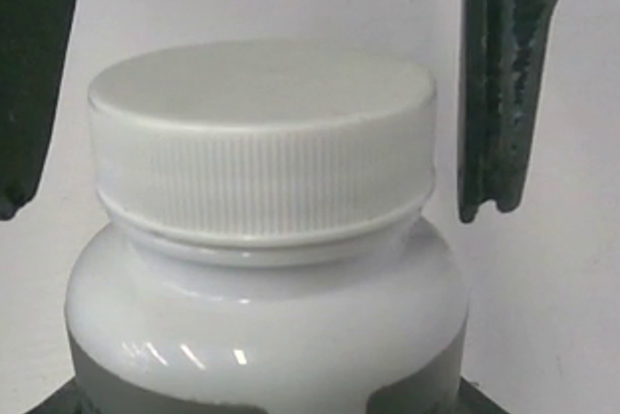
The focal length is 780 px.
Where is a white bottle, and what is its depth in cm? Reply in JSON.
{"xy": [267, 305], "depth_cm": 8.5}
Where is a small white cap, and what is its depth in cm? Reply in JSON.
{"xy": [231, 142], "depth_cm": 7.5}
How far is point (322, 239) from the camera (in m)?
0.08
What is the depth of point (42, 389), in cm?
35.8
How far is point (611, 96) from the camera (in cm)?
37.7
